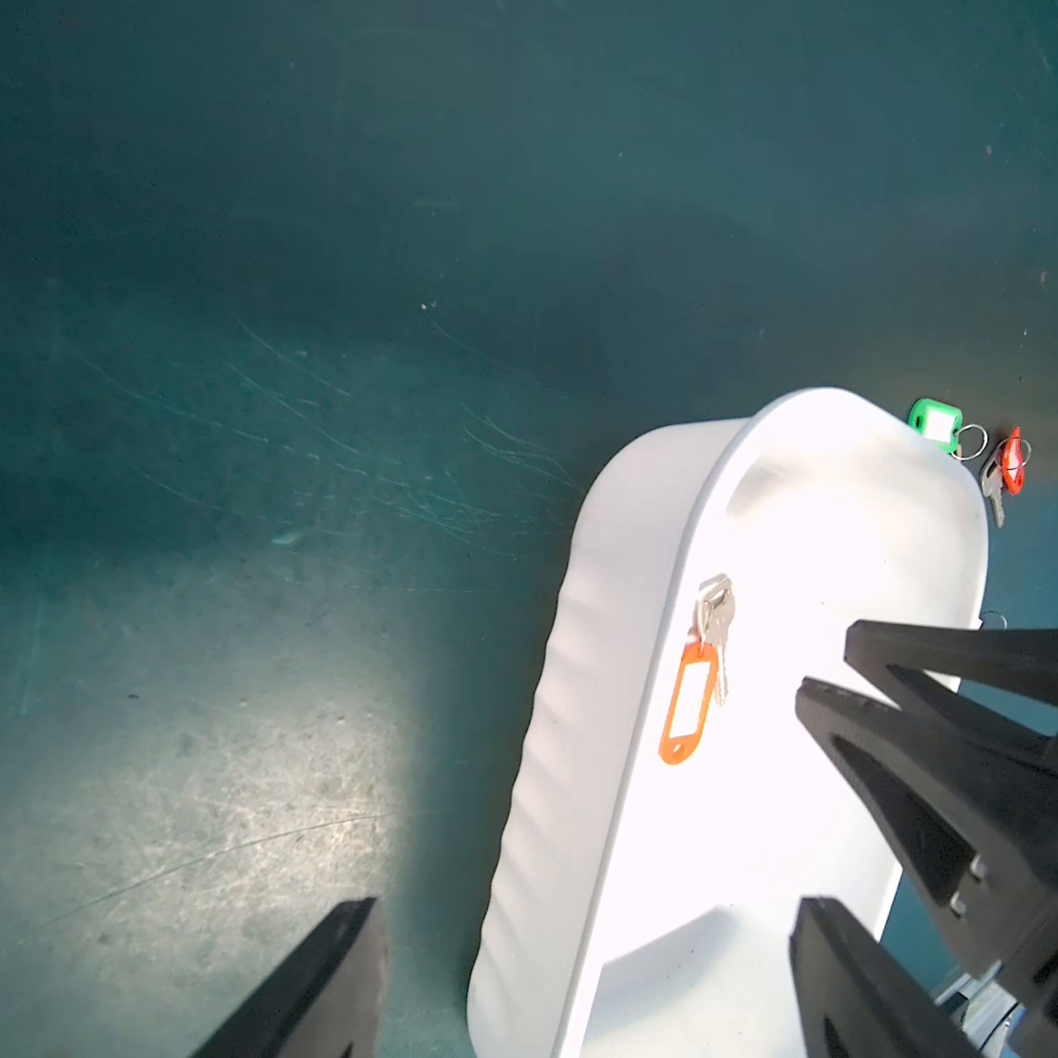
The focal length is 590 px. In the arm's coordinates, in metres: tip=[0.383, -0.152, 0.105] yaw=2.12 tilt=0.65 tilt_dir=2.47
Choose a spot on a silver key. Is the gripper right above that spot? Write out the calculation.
Silver key: at (715, 611)
Where the gripper would land: (402, 671)
Offset right in the picture: about 0.119 m
Offset up in the picture: about -0.006 m (as if seen from straight overhead; perspective puts the point's pixel above the landing spot)
Picture right, in the arm's axes = (cos(yaw), sin(yaw)) = (cos(2.12), sin(2.12)) = (-0.522, 0.853)
Picture up, in the arm's axes = (-sin(yaw), cos(yaw)) = (-0.853, -0.522)
Move = offset right * picture right + offset up * picture up = 0.119 * (-0.522, 0.853) + (-0.006) * (-0.853, -0.522) = (-0.057, 0.105) m
Goal = tip + move = (0.383, -0.152) + (-0.057, 0.105) = (0.326, -0.047) m
Distance to move = sqrt((-0.057)^2 + 0.105^2) = 0.119 m
Lined up (within 0.02 m)? 0.119 >= 0.02, so no
